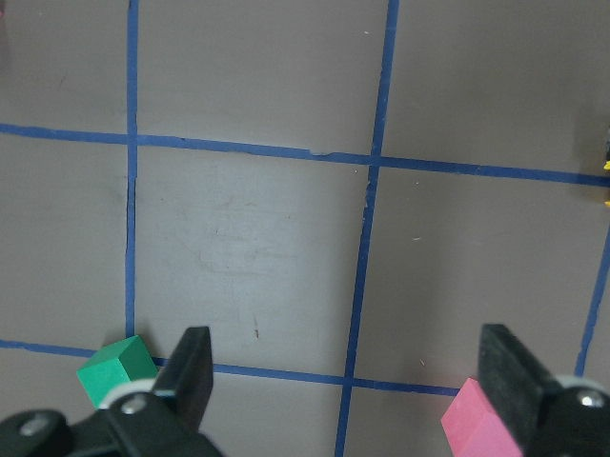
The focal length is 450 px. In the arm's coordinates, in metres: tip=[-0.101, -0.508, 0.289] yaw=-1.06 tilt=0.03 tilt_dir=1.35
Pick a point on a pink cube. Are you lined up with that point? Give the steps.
Pink cube: pixel (477, 433)
Where the gripper would land: (338, 213)
Gap right in the image ≈ 0.123 m
Gap up in the image ≈ -0.194 m
Image right, in the arm's axes = (cos(yaw), sin(yaw)) = (cos(-1.06), sin(-1.06)) = (0.489, -0.872)
Image up, in the arm's axes = (-sin(yaw), cos(yaw)) = (0.872, 0.489)
Move = gap right × image right + gap up × image up = 0.123 × (0.489, -0.872) + (-0.194) × (0.872, 0.489) = (-0.109, -0.202) m
Target = tip + move = (-0.101, -0.508) + (-0.109, -0.202) = (-0.210, -0.710) m
Distance to move = √((-0.109)² + (-0.202)²) = 0.230 m
Lined up (within 0.02 m)? 0.230 ≥ 0.02, so no
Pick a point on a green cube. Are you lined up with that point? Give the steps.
Green cube: pixel (121, 362)
Where the gripper would land: (338, 213)
Gap right in the image ≈ -0.209 m
Gap up in the image ≈ -0.133 m
Image right, in the arm's axes = (cos(yaw), sin(yaw)) = (cos(-1.06), sin(-1.06)) = (0.489, -0.872)
Image up, in the arm's axes = (-sin(yaw), cos(yaw)) = (0.872, 0.489)
Move = gap right × image right + gap up × image up = -0.209 × (0.489, -0.872) + (-0.133) × (0.872, 0.489) = (-0.218, 0.117) m
Target = tip + move = (-0.101, -0.508) + (-0.218, 0.117) = (-0.319, -0.391) m
Distance to move = √((-0.218)² + 0.117²) = 0.247 m
Lined up (within 0.02 m)? 0.247 ≥ 0.02, so no
